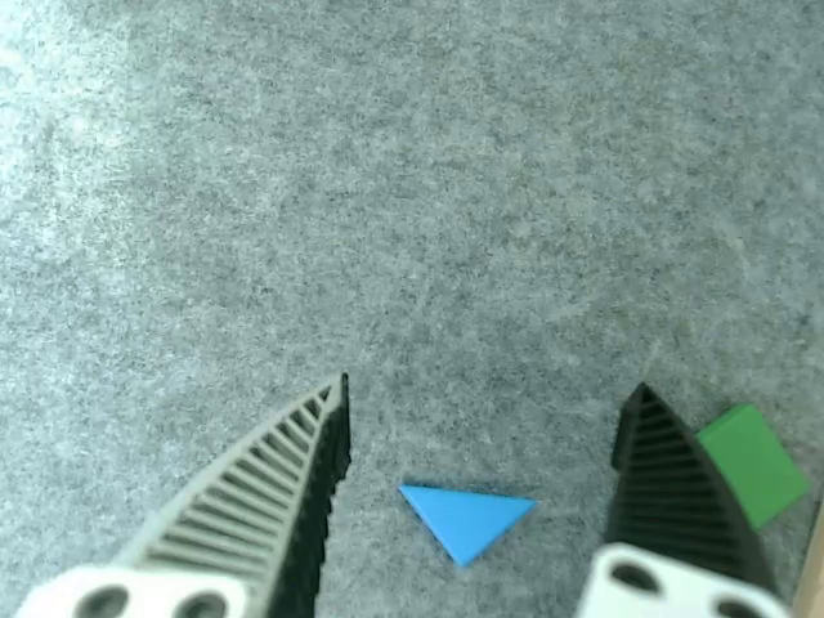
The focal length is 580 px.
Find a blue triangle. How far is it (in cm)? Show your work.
Pixel: (464, 519)
Edges: (459, 564), (468, 492)
Size in the image = sqrt((468 - 459)^2 + (564 - 492)^2) = 73 px
Actual size: about 2.2 cm
Depth = focal length * actual size / size in the image = 580 * 2.2 / 73 = 17.5 cm
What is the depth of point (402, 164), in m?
0.191
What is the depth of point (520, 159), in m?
0.192
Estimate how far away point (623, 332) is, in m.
0.196
